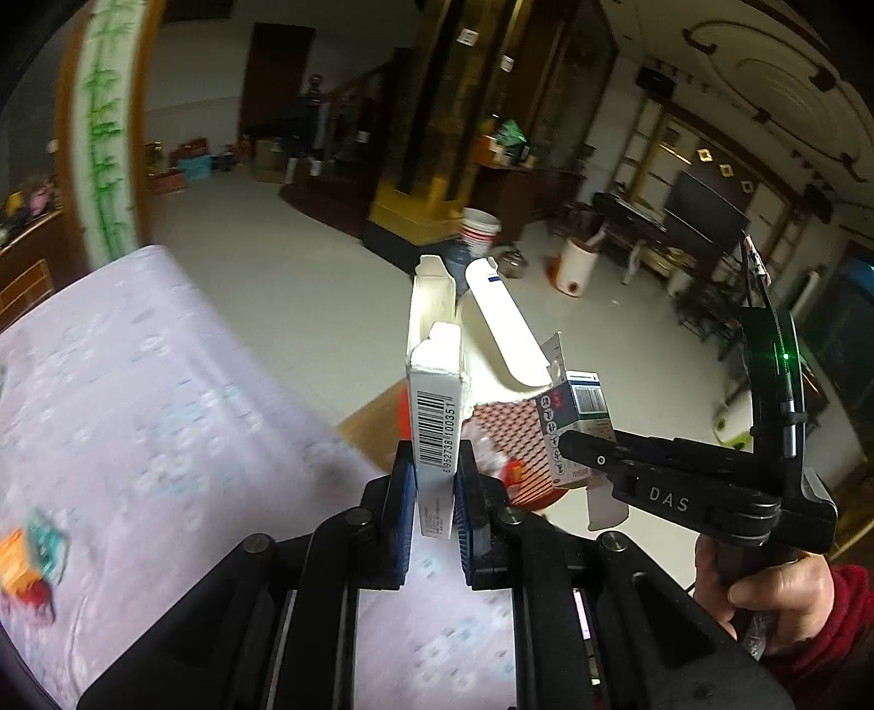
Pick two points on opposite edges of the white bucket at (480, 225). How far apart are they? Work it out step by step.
True size: about 24.6 cm
Opposite edges: (461, 224), (492, 242)
Size in the image = sqrt((492 - 461)^2 + (242 - 224)^2) = 36 px
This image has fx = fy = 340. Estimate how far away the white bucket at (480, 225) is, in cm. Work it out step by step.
Depth = focal length * true size / size in the image = 340 * 24.6 / 36 = 232.3 cm
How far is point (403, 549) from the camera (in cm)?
7.2
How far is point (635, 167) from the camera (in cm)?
360.9
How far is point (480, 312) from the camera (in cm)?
10.9
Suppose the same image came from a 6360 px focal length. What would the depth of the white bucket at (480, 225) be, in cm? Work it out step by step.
Depth = focal length * true size / size in the image = 6360 * 24.6 / 36 = 4346.0 cm
